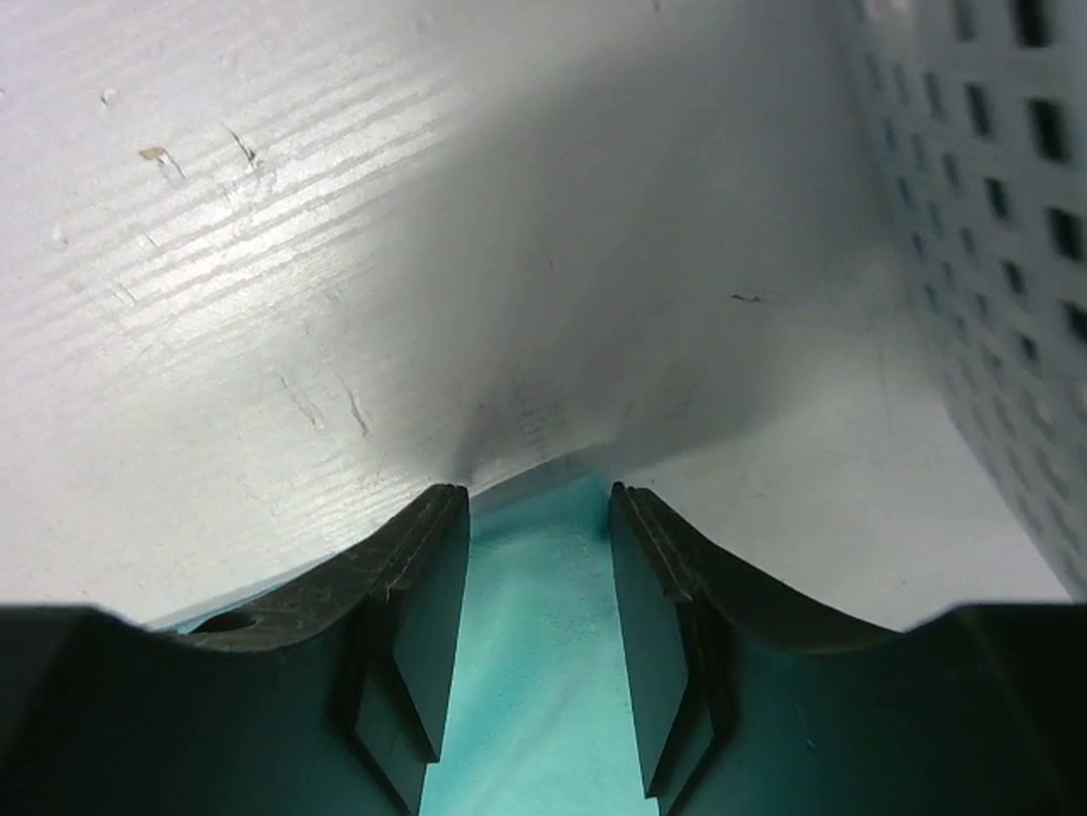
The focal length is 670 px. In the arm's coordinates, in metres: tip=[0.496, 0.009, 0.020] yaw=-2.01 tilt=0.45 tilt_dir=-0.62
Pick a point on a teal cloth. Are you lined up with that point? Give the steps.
Teal cloth: pixel (527, 680)
Where the gripper would land: (524, 469)
Error right in the picture ≈ 0.000 m
Error up in the picture ≈ -0.068 m
Picture right, in the arm's axes = (cos(yaw), sin(yaw)) = (cos(-2.01), sin(-2.01)) = (-0.425, -0.905)
Picture up, in the arm's axes = (-sin(yaw), cos(yaw)) = (0.905, -0.425)
Move = error right × picture right + error up × picture up = 0.000 × (-0.425, -0.905) + (-0.068) × (0.905, -0.425) = (-0.062, 0.029) m
Target = tip + move = (0.496, 0.009) + (-0.062, 0.029) = (0.434, 0.038) m
Distance to move = √((-0.062)² + 0.029²) = 0.068 m
Lined up (within 0.02 m)? 0.068 ≥ 0.02, so no
